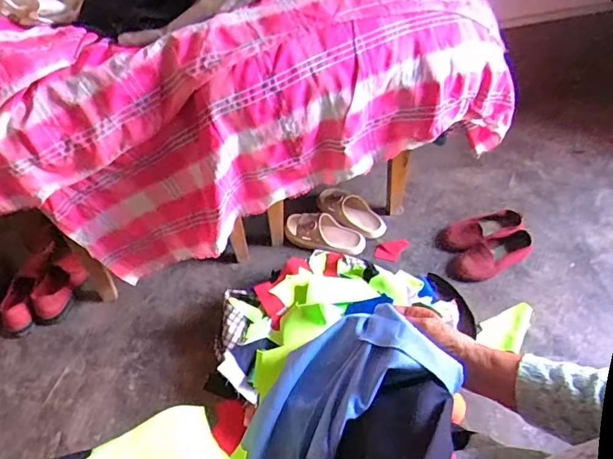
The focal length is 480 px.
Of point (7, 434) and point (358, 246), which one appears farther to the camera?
point (358, 246)

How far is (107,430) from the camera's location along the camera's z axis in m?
1.003

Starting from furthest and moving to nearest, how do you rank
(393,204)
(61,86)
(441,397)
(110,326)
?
(393,204) > (110,326) > (61,86) > (441,397)

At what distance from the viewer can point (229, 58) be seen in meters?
0.840

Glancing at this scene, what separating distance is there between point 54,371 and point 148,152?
56.0 centimetres

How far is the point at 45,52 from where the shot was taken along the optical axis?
2.725 ft

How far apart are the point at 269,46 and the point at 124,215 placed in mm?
476

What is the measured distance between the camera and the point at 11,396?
1.056 meters

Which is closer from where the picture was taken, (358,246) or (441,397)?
(441,397)

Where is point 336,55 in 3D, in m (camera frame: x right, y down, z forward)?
(0.052, -0.306, 0.852)

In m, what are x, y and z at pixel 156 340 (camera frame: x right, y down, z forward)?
(-0.351, 0.259, 1.131)

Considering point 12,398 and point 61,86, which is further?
point 12,398

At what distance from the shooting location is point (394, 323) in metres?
0.566

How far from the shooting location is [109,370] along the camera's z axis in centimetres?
108.2

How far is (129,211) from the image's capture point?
1.031 metres

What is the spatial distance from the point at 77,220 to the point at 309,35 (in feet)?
1.979

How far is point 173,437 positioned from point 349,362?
22.0 cm

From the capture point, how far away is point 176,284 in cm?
123.0

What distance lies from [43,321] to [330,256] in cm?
70.0

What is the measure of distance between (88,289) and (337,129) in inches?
29.84

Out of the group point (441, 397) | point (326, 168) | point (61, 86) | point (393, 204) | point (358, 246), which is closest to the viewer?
point (441, 397)

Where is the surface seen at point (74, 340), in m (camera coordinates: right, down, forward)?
(-0.549, 0.262, 1.142)

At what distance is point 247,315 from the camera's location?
3.452 feet
